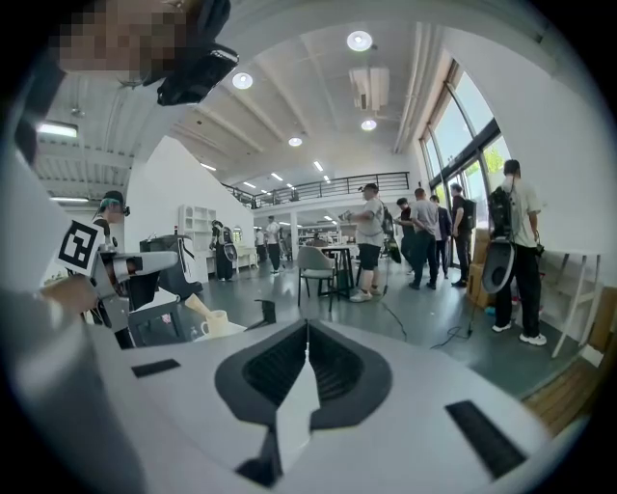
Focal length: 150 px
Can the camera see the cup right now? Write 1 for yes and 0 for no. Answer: 1
